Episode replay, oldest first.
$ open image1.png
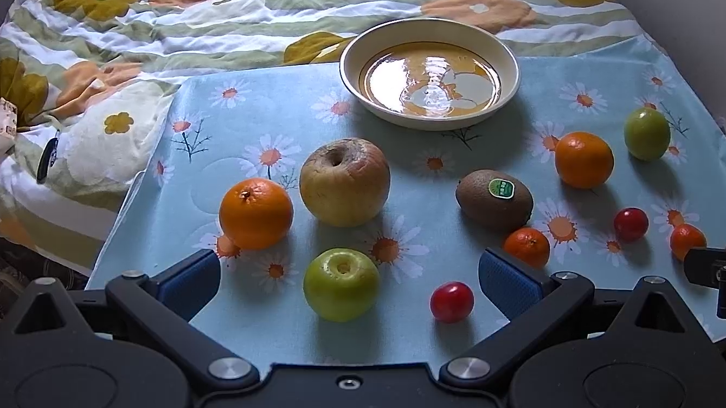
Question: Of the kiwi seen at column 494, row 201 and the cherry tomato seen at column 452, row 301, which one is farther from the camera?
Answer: the kiwi

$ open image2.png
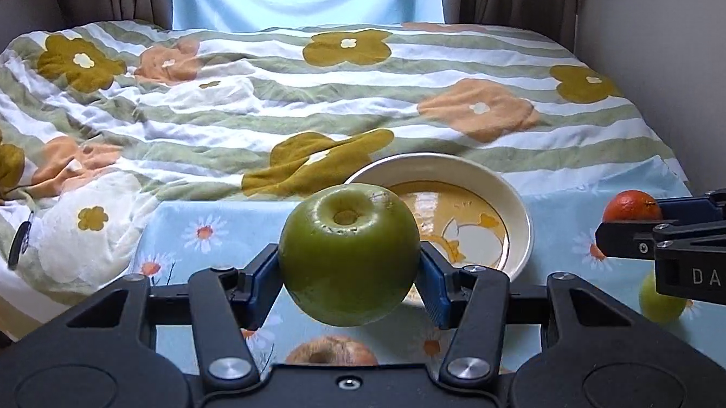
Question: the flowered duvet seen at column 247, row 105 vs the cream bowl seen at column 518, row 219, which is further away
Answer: the flowered duvet

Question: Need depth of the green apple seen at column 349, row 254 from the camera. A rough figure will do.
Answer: 0.12 metres

